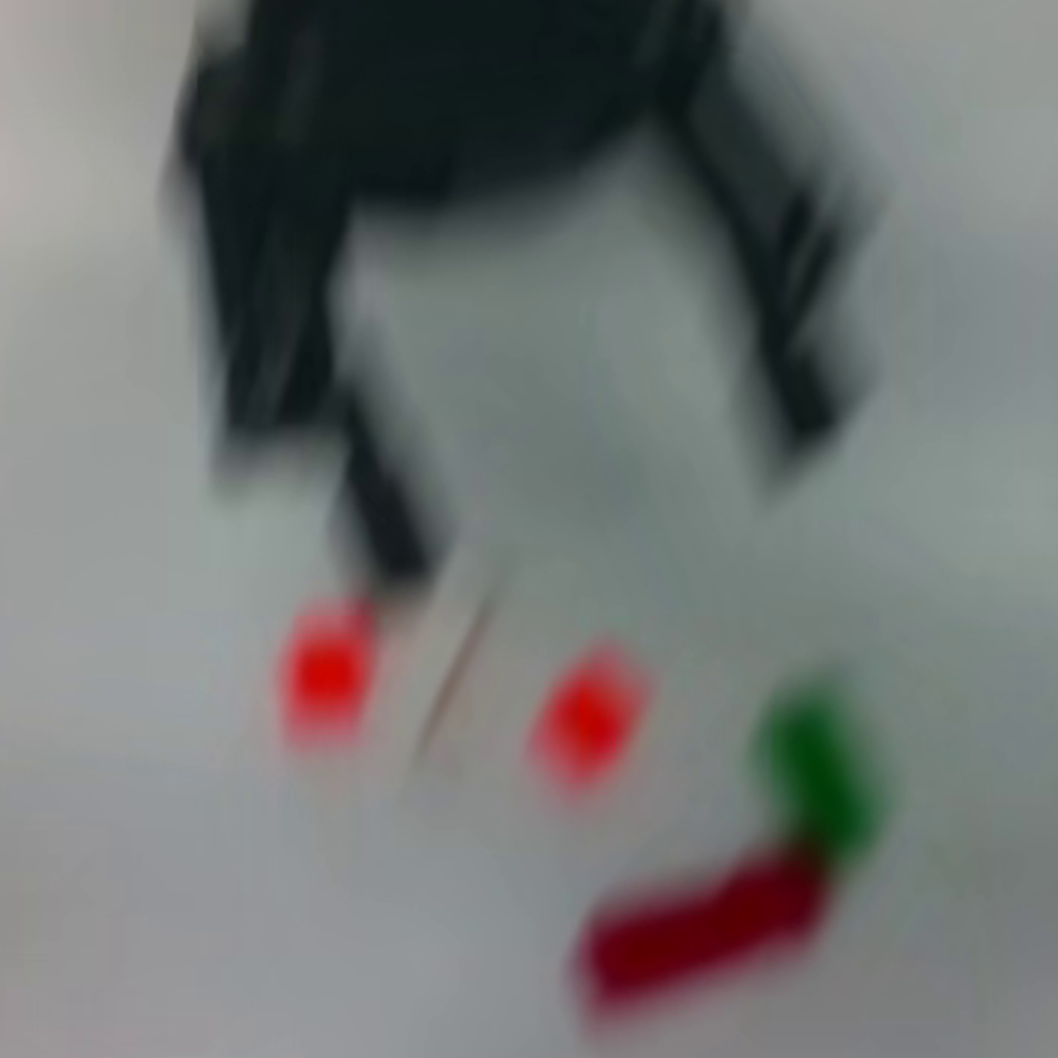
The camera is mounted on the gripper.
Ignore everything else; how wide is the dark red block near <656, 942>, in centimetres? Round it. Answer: 2 centimetres
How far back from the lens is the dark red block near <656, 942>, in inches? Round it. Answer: 15 inches
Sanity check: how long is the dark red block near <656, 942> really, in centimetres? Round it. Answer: 5 centimetres
